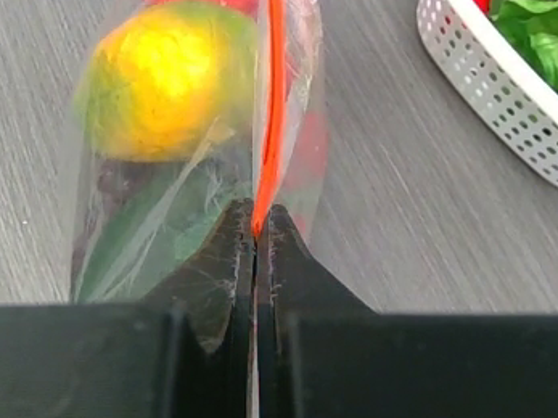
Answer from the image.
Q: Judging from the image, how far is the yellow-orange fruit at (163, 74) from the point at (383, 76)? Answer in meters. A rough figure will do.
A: around 0.24 m
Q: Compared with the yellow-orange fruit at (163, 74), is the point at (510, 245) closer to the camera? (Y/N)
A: N
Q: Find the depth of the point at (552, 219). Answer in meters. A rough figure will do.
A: around 0.42 m
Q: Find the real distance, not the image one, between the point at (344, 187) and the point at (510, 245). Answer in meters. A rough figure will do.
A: around 0.11 m
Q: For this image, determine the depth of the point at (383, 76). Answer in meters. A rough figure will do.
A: around 0.43 m
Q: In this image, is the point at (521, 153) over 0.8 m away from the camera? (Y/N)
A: N
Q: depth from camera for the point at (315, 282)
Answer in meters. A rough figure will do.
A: around 0.10 m
